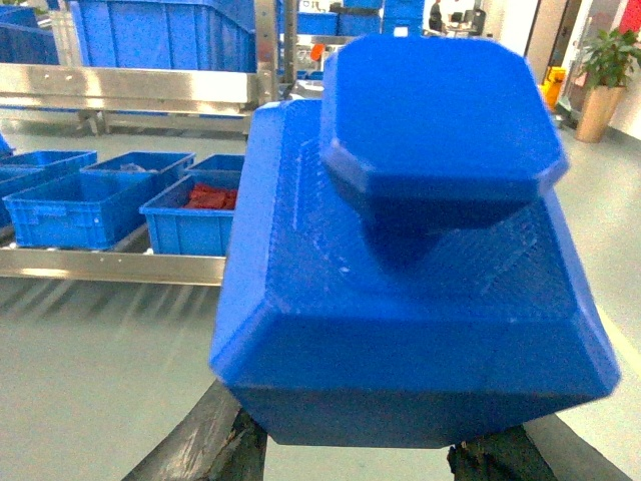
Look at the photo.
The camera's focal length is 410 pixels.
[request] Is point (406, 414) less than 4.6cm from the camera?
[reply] no
